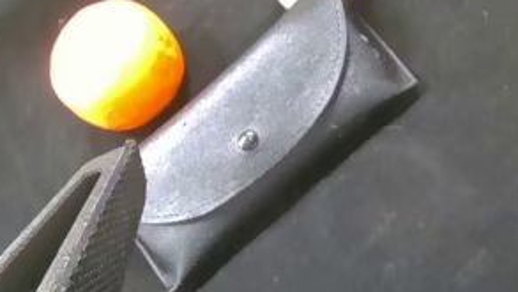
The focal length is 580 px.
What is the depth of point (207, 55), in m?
0.354
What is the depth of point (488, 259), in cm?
23.9
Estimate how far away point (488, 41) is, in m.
0.277
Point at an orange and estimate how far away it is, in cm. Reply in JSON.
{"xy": [117, 61], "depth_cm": 31.4}
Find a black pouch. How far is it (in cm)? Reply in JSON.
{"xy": [269, 135], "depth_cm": 27.4}
